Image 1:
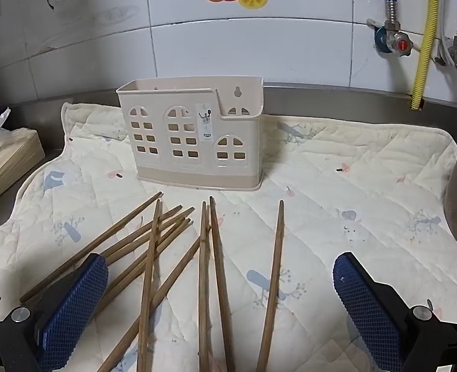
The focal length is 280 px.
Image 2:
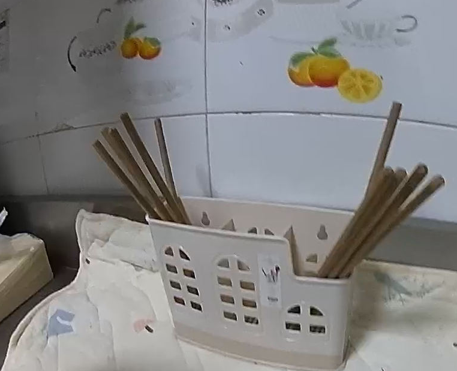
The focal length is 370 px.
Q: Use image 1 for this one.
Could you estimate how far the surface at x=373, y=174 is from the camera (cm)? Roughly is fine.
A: approx. 39 cm
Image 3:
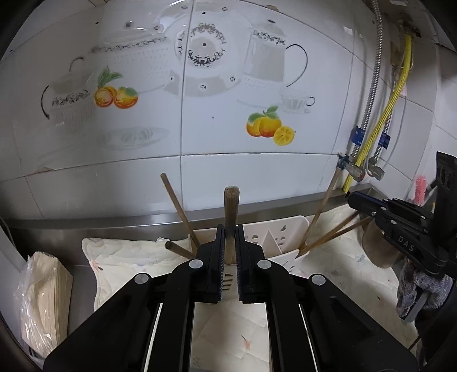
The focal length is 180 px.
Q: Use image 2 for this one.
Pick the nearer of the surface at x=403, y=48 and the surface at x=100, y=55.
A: the surface at x=403, y=48
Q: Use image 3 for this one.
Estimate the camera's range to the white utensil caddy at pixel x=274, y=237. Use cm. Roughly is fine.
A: approx. 29 cm
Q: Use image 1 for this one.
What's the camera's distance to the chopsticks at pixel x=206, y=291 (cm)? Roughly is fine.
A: approx. 25 cm
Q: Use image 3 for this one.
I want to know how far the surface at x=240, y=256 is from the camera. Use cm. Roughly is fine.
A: approx. 9 cm
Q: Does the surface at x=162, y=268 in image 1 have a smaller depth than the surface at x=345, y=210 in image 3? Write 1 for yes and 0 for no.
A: 1
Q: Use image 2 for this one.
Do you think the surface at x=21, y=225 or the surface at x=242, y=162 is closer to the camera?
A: the surface at x=242, y=162
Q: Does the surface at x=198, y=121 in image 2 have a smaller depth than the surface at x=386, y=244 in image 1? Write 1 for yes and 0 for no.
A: 0
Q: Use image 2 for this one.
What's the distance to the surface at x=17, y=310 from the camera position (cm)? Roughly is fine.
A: approx. 48 cm
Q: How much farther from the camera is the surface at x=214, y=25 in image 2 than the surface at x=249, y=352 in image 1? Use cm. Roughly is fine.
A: 20 cm
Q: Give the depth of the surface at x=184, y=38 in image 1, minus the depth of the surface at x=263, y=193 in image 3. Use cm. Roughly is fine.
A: 6 cm
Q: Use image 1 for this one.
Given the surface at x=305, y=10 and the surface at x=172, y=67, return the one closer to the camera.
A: the surface at x=305, y=10
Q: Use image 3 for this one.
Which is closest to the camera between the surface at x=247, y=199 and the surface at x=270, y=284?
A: the surface at x=270, y=284
